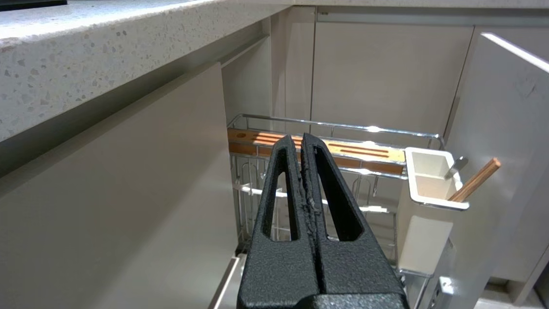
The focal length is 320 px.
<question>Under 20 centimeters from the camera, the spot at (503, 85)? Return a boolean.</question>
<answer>false</answer>
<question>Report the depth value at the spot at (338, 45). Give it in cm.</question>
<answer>Close to 69.6 centimeters.</answer>
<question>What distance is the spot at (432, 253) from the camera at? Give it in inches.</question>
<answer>It's about 20.1 inches away.</answer>
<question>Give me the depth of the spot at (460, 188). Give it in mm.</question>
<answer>Approximately 490 millimeters.</answer>
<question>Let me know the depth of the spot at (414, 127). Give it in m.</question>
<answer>That's 0.745 meters.</answer>
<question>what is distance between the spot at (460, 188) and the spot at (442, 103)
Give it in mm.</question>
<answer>Around 281 millimeters.</answer>
